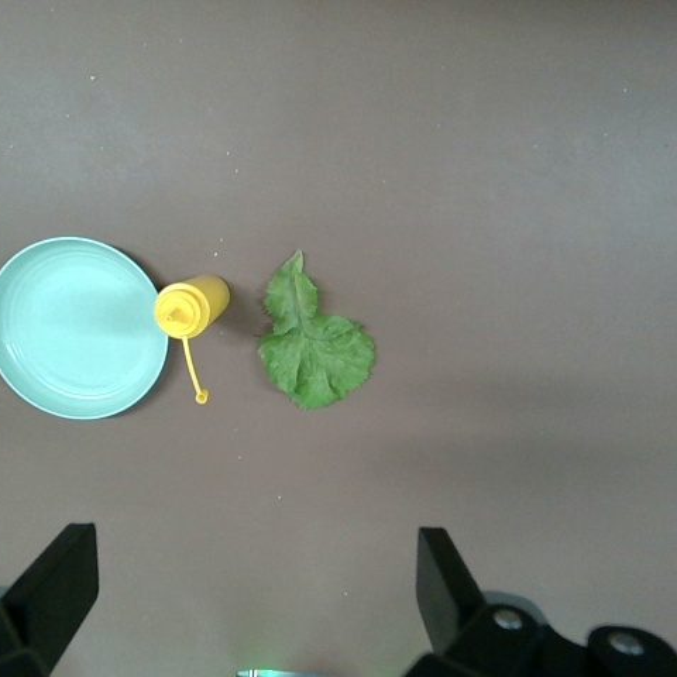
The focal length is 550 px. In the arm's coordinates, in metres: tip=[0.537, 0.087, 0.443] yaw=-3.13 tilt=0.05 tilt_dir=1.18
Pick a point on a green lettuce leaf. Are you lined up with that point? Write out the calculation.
Green lettuce leaf: pixel (318, 356)
Spot straight below the gripper: (293, 329)
Error right in the picture ≈ 0.027 m
Error up in the picture ≈ -0.030 m
Picture right, in the arm's axes = (cos(yaw), sin(yaw)) = (cos(-3.13), sin(-3.13)) = (-1.000, -0.012)
Picture up, in the arm's axes = (-sin(yaw), cos(yaw)) = (0.012, -1.000)
Move = error right × picture right + error up × picture up = 0.027 × (-1.000, -0.012) + (-0.030) × (0.012, -1.000) = (-0.027, 0.030) m
Goal = tip + move = (0.537, 0.087) + (-0.027, 0.030) = (0.510, 0.117) m
Length of the move = √((-0.027)² + 0.030²) = 0.040 m
Lined up (within 0.02 m)? 0.040 ≥ 0.02, so no
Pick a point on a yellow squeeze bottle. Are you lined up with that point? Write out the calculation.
Yellow squeeze bottle: pixel (189, 303)
Spot straight below the gripper: (293, 329)
Error right in the picture ≈ -0.082 m
Error up in the picture ≈ 0.043 m
Picture right, in the arm's axes = (cos(yaw), sin(yaw)) = (cos(-3.13), sin(-3.13)) = (-1.000, -0.012)
Picture up, in the arm's axes = (-sin(yaw), cos(yaw)) = (0.012, -1.000)
Move = error right × picture right + error up × picture up = -0.082 × (-1.000, -0.012) + 0.043 × (0.012, -1.000) = (0.083, -0.042) m
Goal = tip + move = (0.537, 0.087) + (0.083, -0.042) = (0.620, 0.045) m
Length of the move = √(0.083² + (-0.042)²) = 0.093 m
Lined up (within 0.02 m)? 0.093 ≥ 0.02, so no
